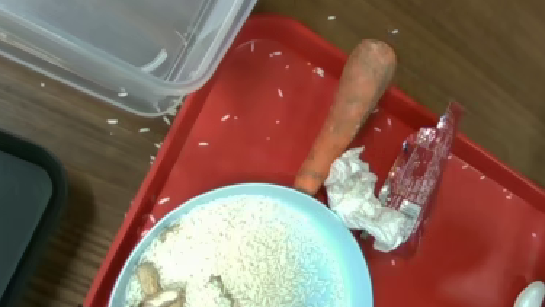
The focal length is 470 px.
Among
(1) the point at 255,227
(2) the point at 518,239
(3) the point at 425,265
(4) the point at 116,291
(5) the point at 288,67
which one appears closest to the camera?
(4) the point at 116,291

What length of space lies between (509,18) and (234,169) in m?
0.320

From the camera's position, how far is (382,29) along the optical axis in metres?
0.396

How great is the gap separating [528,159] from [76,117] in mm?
400

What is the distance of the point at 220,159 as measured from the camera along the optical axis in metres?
0.335

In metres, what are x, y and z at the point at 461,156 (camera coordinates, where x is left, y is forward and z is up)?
(-0.170, 0.406, -0.002)

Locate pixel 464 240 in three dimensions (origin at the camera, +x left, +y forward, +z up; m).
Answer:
(-0.174, 0.405, -0.079)

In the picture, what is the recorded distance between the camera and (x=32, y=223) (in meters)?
0.294

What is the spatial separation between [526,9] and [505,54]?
60 millimetres

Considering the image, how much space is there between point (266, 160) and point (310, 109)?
0.053m

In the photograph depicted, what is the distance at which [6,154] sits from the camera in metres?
0.294

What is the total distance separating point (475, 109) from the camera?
0.425 meters

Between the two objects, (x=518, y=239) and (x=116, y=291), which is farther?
(x=518, y=239)

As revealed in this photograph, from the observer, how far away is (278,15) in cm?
34.8

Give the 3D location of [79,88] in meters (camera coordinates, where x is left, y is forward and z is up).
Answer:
(0.116, 0.309, 0.039)

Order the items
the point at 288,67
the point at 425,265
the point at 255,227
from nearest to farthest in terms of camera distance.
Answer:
the point at 255,227 → the point at 288,67 → the point at 425,265

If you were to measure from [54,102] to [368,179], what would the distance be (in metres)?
0.210

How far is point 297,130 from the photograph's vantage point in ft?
1.170

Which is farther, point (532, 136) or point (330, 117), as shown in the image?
point (532, 136)

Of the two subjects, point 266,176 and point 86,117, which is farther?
point 266,176

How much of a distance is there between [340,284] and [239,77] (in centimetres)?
17.0

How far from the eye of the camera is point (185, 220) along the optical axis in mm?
318

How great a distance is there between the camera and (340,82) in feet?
1.119
